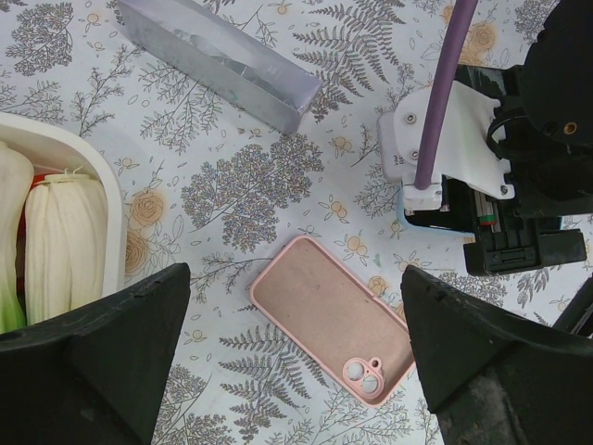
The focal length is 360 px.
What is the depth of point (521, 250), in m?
0.224
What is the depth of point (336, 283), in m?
0.318
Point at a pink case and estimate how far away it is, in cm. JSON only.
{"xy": [332, 315], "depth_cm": 31.4}
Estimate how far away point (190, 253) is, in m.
0.309
